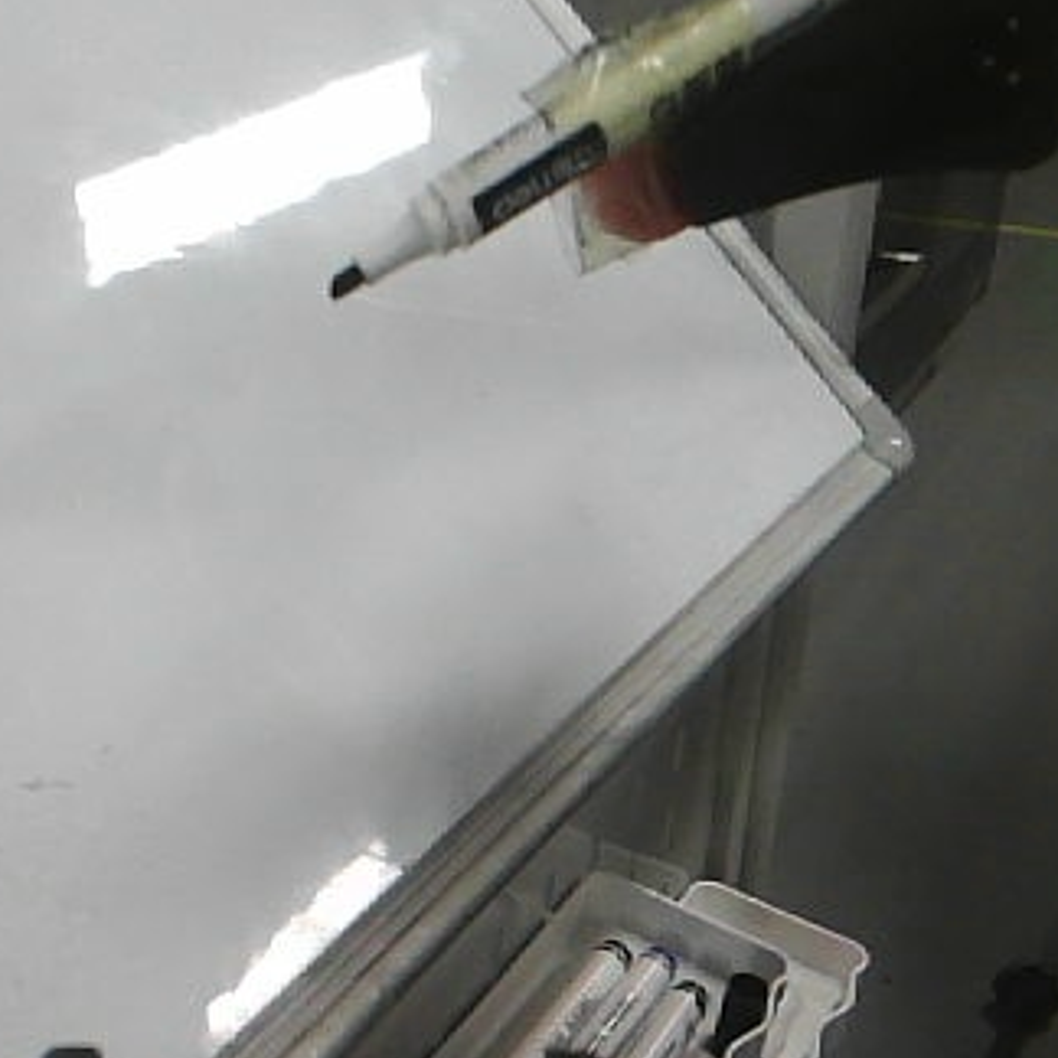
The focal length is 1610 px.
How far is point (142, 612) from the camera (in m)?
0.394
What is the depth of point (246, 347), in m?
0.457
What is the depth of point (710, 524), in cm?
54.8
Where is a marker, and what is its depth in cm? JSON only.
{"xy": [631, 76], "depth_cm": 29.6}
